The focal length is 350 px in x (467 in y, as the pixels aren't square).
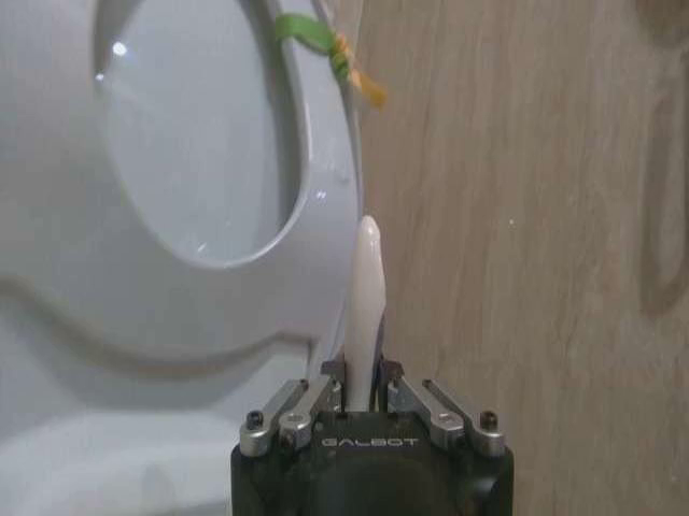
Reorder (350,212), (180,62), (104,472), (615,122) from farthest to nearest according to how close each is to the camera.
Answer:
(615,122)
(350,212)
(180,62)
(104,472)

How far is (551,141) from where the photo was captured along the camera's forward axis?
61.4 cm

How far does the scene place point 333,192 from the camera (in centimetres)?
41.4

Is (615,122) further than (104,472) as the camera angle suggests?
Yes

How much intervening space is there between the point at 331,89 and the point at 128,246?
0.291m

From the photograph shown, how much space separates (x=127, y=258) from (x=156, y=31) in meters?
0.192

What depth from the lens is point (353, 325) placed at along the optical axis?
190 mm

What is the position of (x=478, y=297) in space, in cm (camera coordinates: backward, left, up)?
(-64.9, -24.3, -5.7)

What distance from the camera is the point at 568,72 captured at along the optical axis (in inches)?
24.29

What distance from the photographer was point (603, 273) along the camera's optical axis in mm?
529

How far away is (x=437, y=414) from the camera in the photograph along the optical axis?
13.7cm

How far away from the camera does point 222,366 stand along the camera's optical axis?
0.350m

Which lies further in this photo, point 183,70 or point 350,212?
point 350,212

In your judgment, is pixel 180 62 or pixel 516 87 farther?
pixel 516 87

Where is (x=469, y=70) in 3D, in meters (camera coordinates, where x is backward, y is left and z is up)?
(-0.748, -0.262, 0.299)

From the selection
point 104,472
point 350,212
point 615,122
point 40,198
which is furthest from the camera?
point 615,122

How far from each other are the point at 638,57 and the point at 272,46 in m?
0.565

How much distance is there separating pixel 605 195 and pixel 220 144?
1.872ft

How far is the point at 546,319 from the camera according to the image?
569mm

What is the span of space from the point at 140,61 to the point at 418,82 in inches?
25.33

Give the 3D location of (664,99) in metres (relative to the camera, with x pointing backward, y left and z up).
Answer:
(-0.512, -0.467, 0.172)

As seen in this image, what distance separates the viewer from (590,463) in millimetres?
497

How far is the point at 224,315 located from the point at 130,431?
10.5 cm
